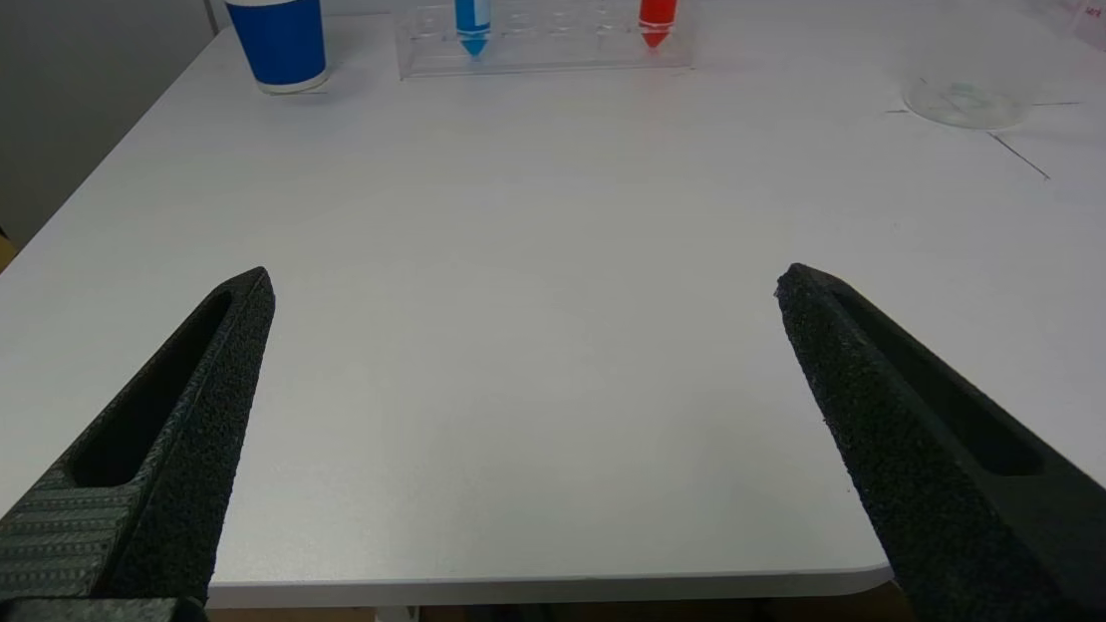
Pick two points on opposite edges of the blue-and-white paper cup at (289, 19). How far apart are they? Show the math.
Real span: about 6.6 cm
Endpoints: (233, 24), (321, 17)
Span in pixels = sqrt((321 - 233)^2 + (24 - 17)^2) = 88 px
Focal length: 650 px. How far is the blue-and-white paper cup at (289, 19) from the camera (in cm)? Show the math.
Depth = focal length * real span / span in pixels = 650 * 6.6 / 88 = 48.8 cm
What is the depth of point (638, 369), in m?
0.280
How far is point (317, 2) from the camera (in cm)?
49.7
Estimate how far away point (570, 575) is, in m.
0.213
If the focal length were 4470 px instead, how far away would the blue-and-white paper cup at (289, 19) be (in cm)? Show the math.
Depth = focal length * real span / span in pixels = 4470 * 6.6 / 88 = 335.2 cm
